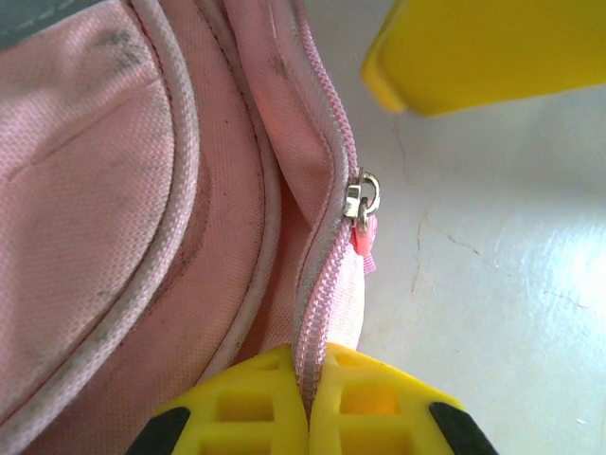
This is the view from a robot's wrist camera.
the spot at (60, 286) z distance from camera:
0.094 metres
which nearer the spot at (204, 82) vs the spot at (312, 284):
the spot at (312, 284)
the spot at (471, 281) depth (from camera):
0.189 metres
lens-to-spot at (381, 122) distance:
0.191 metres
